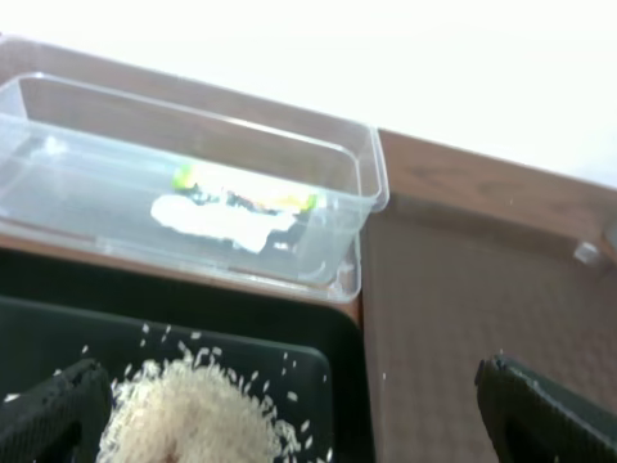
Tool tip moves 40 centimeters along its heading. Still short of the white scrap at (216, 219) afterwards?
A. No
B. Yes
A. No
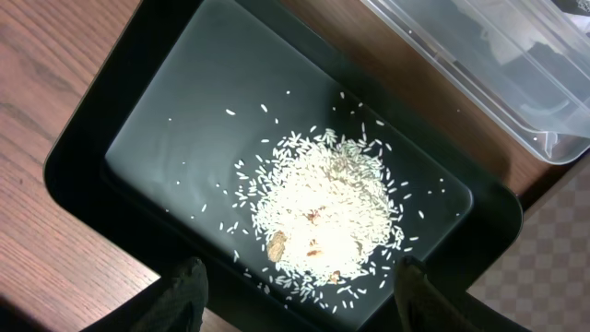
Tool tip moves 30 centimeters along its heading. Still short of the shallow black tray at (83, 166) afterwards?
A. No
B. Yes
A. No
